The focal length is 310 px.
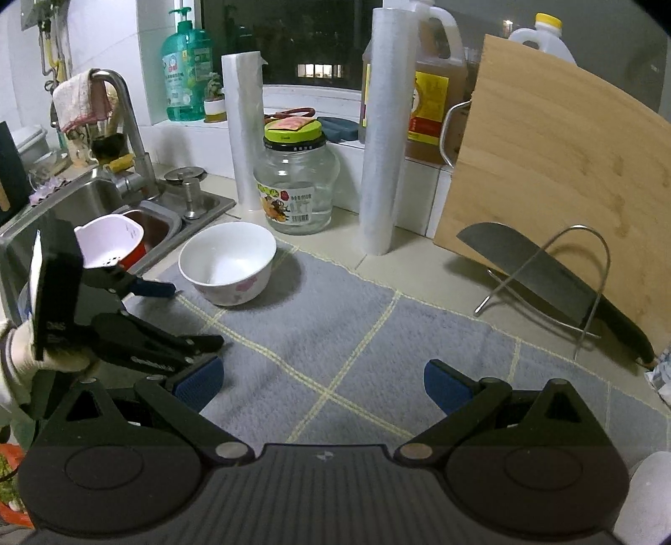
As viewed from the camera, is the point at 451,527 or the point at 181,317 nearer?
the point at 451,527

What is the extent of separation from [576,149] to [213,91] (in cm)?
61.7

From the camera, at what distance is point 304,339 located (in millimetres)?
301

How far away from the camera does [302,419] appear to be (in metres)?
0.25

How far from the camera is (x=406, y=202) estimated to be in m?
0.42

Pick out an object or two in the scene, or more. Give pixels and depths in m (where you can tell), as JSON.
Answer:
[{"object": "cleaver", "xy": [541, 273], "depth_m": 0.268}, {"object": "sink", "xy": [84, 201], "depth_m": 0.676}, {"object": "wire rack", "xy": [605, 260]}, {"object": "cutting board", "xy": [558, 168], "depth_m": 0.230}, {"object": "pink strainer", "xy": [111, 241], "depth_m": 0.487}, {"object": "mat", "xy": [378, 336], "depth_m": 0.308}]

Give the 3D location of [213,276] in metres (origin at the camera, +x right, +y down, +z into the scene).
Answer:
(-0.135, -0.014, 0.360)

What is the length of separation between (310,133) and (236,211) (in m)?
0.20

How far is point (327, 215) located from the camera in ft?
1.40

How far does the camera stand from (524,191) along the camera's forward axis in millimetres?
257

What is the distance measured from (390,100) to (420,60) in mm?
99

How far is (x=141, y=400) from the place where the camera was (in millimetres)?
73

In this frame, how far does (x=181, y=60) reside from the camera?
47.1cm

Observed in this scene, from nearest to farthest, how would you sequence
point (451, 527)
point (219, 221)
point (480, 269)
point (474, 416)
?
point (451, 527) < point (474, 416) < point (480, 269) < point (219, 221)

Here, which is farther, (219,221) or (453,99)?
(219,221)

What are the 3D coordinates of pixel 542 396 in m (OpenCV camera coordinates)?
(0.063, 0.032, 0.070)

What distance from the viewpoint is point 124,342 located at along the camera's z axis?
188 millimetres

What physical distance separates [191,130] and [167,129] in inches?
3.58
